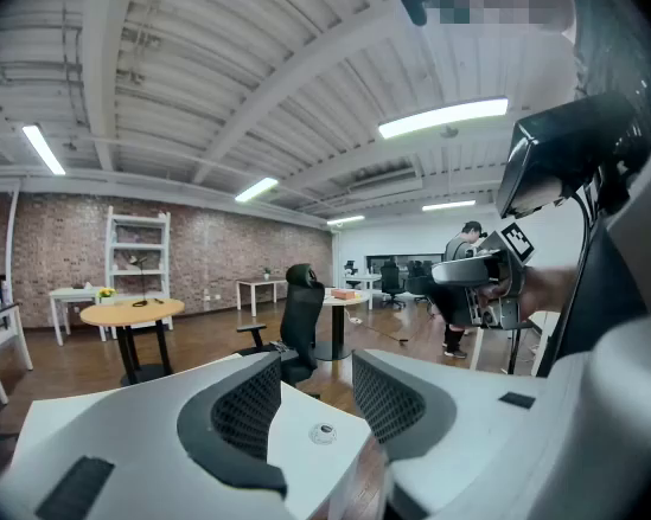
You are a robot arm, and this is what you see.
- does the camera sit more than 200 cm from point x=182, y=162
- yes
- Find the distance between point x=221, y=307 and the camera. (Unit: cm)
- ~362.1 cm
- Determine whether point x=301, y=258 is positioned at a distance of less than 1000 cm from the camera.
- yes
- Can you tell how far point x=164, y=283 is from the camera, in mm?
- ~2590 mm
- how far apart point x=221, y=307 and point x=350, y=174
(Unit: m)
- ~4.100 m
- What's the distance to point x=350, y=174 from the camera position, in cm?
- ~358.2 cm
